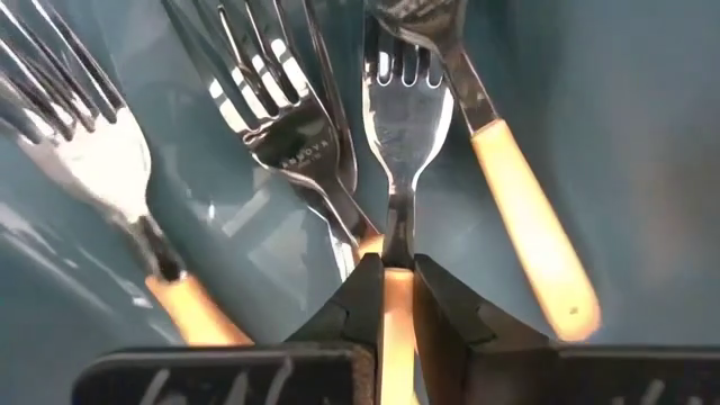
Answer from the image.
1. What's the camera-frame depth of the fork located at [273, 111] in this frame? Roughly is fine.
Approx. 11 cm.
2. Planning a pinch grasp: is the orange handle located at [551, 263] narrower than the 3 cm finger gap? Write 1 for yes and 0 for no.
1
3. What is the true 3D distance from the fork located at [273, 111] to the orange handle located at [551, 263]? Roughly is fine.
Approx. 11 cm.
